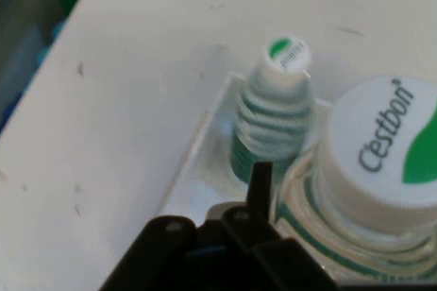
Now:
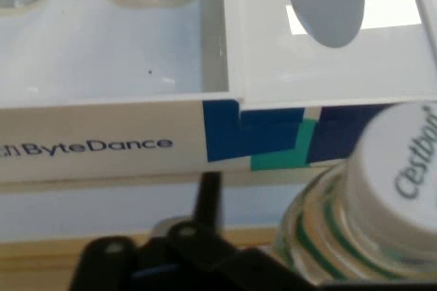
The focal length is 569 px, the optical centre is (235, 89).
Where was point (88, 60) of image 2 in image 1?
hidden
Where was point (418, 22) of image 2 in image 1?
out of view
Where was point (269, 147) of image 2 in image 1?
out of view
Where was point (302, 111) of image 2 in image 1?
out of view
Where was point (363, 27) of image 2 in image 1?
out of view
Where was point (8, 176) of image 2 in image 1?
out of view
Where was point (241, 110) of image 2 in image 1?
out of view
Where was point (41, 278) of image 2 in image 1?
out of view
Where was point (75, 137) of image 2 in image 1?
out of view
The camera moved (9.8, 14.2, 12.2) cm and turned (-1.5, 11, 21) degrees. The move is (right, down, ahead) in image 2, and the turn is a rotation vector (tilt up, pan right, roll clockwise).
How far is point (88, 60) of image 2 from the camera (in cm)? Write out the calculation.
In image 1: hidden, so can't triangulate
Estimated depth ≈ 36.1 cm
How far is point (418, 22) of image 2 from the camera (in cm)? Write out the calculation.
In image 1: out of view, so can't triangulate
Estimated depth ≈ 28.5 cm
